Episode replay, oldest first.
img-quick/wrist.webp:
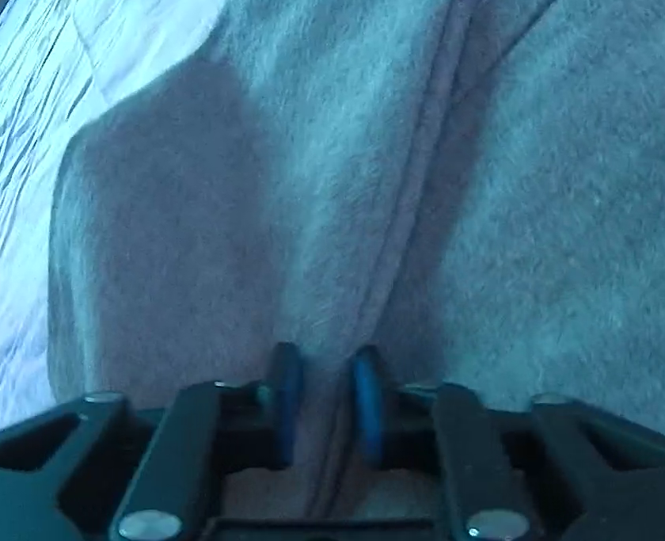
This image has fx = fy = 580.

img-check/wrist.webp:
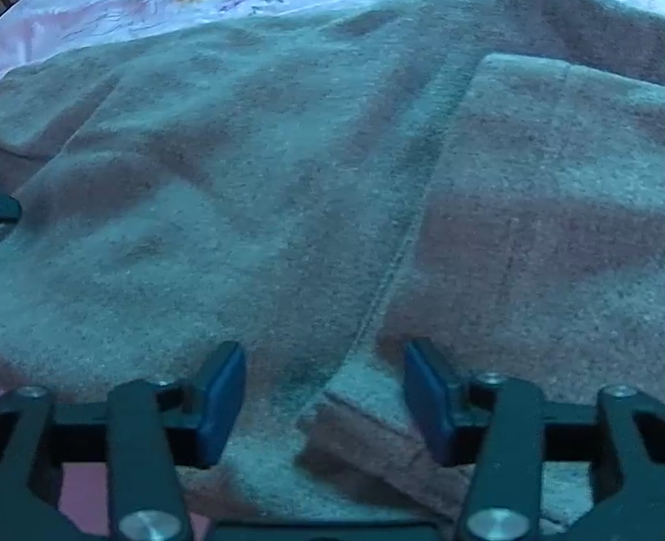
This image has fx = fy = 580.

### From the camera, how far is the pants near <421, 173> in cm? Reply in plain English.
The camera sees the pants near <421, 173> at a depth of 20.0 cm.

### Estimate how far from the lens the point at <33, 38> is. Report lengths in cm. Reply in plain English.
Seen from the camera, the point at <33, 38> lies at a depth of 53.2 cm.

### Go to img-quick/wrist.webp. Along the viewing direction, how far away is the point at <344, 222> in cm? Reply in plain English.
Measured from the camera, the point at <344, 222> is 15.1 cm away.

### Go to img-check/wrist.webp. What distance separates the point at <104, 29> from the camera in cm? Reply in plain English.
The point at <104, 29> is at a depth of 46.7 cm.

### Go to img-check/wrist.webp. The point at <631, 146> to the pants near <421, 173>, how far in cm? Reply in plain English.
The real-world distance between the point at <631, 146> and the pants near <421, 173> is approximately 7.3 cm.

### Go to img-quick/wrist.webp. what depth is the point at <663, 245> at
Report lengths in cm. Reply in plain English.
The range from the camera to the point at <663, 245> is 10.3 cm.

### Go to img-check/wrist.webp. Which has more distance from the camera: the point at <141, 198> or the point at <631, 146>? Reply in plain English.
Of the point at <631, 146> and the point at <141, 198>, the one sitting further away is the point at <141, 198>.

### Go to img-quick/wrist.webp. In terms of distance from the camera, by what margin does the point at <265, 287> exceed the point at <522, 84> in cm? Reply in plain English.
The camera's distance to the point at <265, 287> is greater than its distance to the point at <522, 84> by 2.6 cm.

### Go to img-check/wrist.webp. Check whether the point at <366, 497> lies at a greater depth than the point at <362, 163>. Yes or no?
no

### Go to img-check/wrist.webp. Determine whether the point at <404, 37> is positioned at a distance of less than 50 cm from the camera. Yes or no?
yes

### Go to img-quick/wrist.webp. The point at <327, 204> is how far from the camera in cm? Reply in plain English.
The scene depth at the point at <327, 204> is 15.6 cm.

